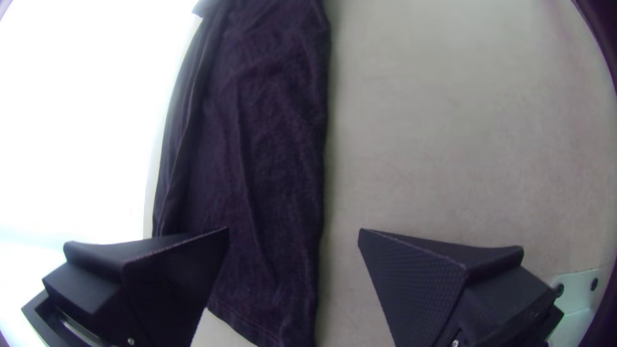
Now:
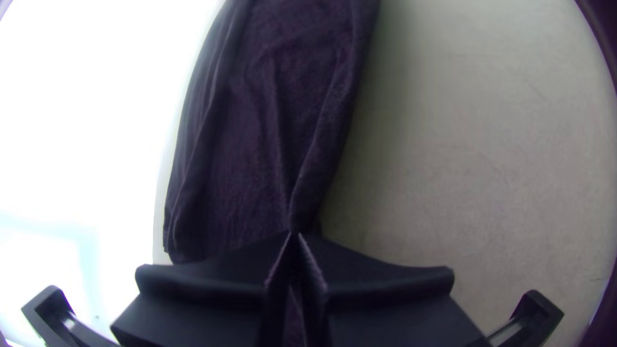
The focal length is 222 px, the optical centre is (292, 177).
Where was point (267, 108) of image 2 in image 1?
[230, 130]
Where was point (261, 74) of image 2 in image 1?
[226, 99]
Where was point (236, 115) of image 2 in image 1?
[208, 134]
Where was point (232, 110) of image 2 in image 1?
[204, 130]
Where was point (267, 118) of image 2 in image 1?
[230, 138]
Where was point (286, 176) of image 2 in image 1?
[243, 186]
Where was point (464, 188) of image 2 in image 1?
[372, 193]
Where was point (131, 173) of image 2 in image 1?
[119, 185]
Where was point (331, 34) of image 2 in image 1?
[280, 64]
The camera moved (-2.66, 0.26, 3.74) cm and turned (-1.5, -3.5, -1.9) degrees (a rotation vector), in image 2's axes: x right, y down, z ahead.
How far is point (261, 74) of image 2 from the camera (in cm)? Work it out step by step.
Same point in image 1: (226, 99)
Lens distortion: too large to triangulate
Depth by eye ≈ 19.4 cm
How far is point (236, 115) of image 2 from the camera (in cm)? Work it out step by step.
Same point in image 1: (208, 134)
Lens distortion: too large to triangulate
Depth by eye ≈ 21.6 cm
